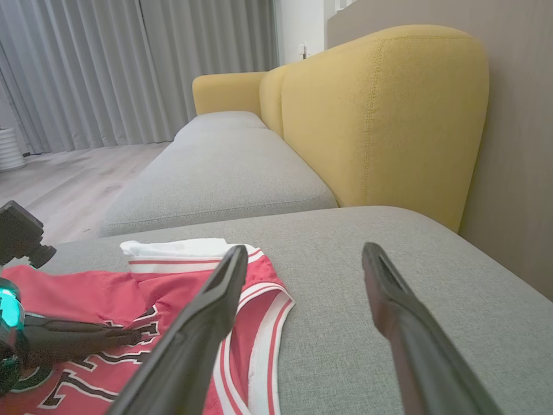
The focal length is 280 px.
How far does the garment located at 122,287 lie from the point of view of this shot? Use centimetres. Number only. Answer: 30.5
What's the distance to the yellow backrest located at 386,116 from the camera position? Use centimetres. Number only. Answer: 57.8
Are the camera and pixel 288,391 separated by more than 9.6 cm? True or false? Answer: True
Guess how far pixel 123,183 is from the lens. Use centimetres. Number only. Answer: 208.8
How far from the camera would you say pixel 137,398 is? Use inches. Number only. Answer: 2.2
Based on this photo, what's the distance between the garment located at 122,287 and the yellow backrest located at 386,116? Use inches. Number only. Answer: 21.5
